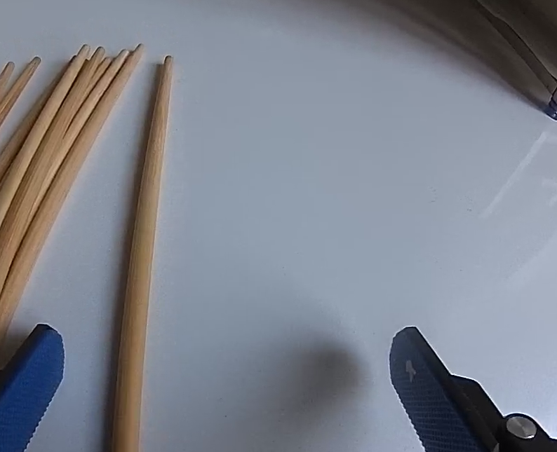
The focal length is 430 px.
The white countertop at (294, 169) sits 165mm from the camera.
The surface at (254, 14) sits 238mm from the camera.
The surface at (114, 442) sits 97mm from the camera.
The surface at (62, 289) sits 120mm from the camera.
The surface at (506, 226) sits 169mm from the camera.
The surface at (172, 347) sits 117mm from the camera.
From the lens, the surface at (387, 172) is about 173mm away.
Looking through the camera, the surface at (414, 363) is about 100mm away.
